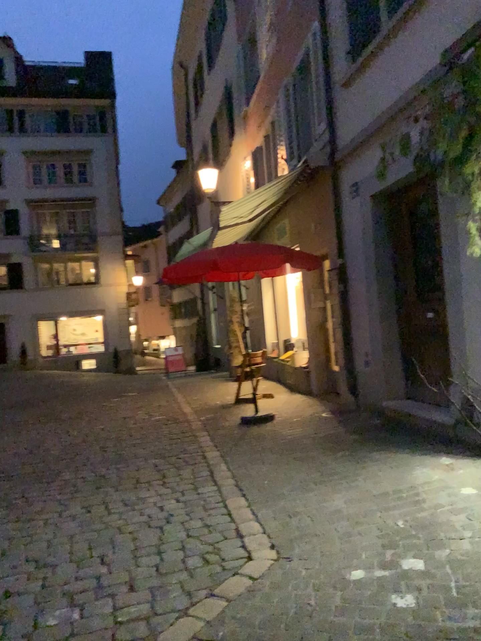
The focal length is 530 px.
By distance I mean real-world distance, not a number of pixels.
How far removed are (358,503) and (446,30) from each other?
11.7ft

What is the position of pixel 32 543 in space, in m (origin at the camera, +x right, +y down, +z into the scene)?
(-1.28, 1.42, 3.29)

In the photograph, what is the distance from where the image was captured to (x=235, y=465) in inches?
177

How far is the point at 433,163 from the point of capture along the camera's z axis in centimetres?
378

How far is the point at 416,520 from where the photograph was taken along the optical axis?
302cm

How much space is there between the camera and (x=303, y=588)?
248 centimetres

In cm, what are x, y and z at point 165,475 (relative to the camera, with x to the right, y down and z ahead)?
(-62, 135, 444)

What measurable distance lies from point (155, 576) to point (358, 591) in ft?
3.42

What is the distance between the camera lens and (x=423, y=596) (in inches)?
90.4

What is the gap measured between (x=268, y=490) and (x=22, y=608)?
1782 mm

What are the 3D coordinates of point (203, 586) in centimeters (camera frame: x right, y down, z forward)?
(-18, 134, 262)

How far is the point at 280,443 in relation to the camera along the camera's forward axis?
5.00 metres

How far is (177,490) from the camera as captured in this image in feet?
13.3

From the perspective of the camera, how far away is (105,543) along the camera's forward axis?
127 inches

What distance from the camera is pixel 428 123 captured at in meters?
3.83
